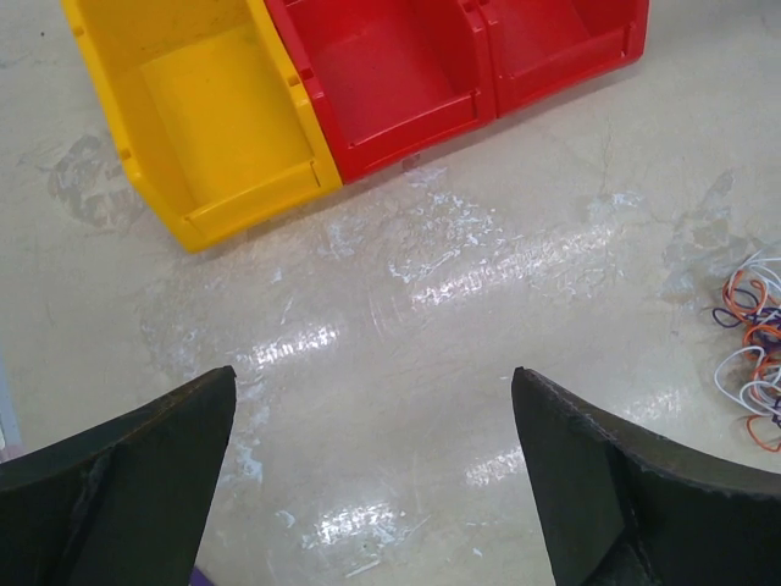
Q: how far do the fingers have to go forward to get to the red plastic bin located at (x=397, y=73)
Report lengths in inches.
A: 11.8
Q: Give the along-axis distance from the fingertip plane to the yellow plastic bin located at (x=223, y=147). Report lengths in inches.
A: 10.0
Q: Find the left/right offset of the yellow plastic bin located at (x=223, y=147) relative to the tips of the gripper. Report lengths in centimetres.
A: 12.6 left
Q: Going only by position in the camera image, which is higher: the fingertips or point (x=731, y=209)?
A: point (x=731, y=209)
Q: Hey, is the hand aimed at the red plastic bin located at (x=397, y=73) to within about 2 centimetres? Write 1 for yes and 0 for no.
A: 0
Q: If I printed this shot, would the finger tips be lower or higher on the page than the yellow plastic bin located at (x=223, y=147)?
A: lower
